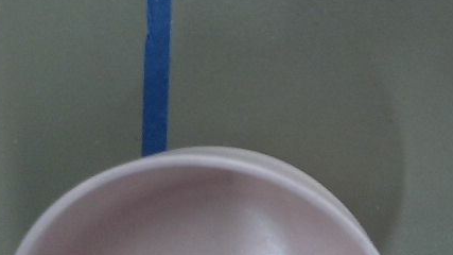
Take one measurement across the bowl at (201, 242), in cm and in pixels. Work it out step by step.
Physical span ≈ 9.8 cm
Edges: (25, 236), (368, 236)
Span in pixels = 368 - 25 = 343 px
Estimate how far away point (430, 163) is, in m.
0.19
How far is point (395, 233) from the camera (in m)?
0.19
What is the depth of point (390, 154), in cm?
19.0
